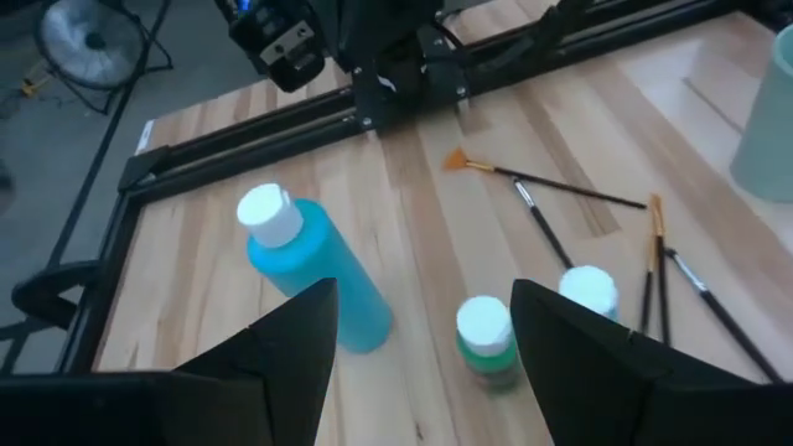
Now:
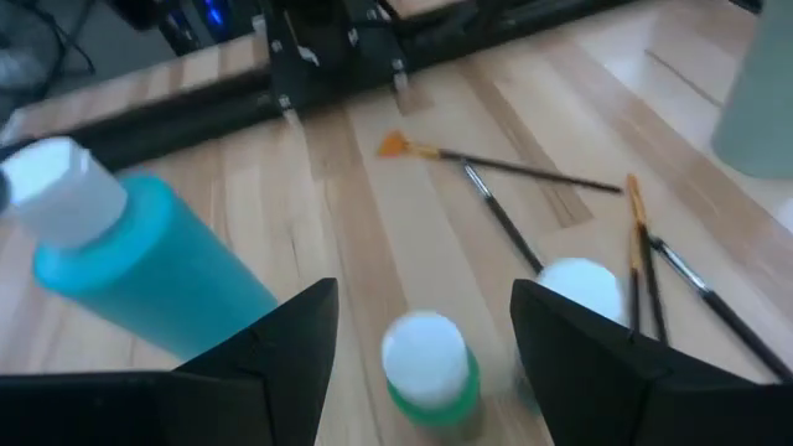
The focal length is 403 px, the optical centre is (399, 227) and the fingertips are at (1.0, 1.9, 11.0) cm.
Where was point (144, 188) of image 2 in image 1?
[312, 213]
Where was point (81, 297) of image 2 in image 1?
[273, 277]
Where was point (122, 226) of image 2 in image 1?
[299, 237]
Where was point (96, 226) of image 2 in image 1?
[287, 237]
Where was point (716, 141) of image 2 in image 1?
[734, 166]
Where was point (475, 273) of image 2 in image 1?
[520, 269]
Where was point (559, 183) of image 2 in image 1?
[594, 199]
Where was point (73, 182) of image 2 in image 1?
[282, 213]
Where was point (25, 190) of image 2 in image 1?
[258, 218]
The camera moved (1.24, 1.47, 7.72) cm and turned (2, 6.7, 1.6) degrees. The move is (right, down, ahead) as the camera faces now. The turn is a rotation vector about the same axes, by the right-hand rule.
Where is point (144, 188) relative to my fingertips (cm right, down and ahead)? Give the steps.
Match in image 1: (312, 213)
Lens distortion: small
Without the rotation = (312, 213) rotated by (-2, -6.7, -1.6) degrees = (261, 230)
Parallax in x = 261 - 144 = 117 px
Pixels from centre = 261 - 399 = -138 px
Depth = (focal length * move right - pixels from centre * move ahead) / parallax = (403 * 1.24 - (-138) * 7.72) / 117 = (499.72 - (-1065.36)) / 117 = 1565.08 / 117 = 13.4 cm
Right of the camera = (x - centre x) * depth / focal length = (144 - 399) * 13.4 / 403 = -8.5 cm
Down from the camera = (y - centre y) * depth / focal length = (188 - 227) * 13.4 / 403 = -1.3 cm
From the fingertips = (right, down, depth) - fingertips = (-8.5, -1.3, 13.4) - (1.0, 1.9, 11.0) = (-9.5, -3.2, 2.4) cm
Between the fingers? no
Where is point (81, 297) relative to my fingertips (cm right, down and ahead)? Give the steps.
Match in image 1: (273, 277)
Lens distortion: small
Without the rotation = (273, 277) rotated by (-2, -6.7, -1.6) degrees = (220, 298)
Parallax in x = 220 - 81 = 139 px
Pixels from centre = 220 - 399 = -179 px
Depth = (focal length * move right - pixels from centre * move ahead) / parallax = (403 * 1.24 - (-179) * 7.72) / 139 = (499.72 - (-1381.88)) / 139 = 1881.6 / 139 = 13.5 cm
Right of the camera ≈ -10.8 cm
Down from the camera ≈ 2.4 cm
From the fingertips = (right, down, depth) - fingertips = (-10.8, 2.4, 13.5) - (1.0, 1.9, 11.0) = (-11.8, 0.5, 2.5) cm
Between the fingers? no
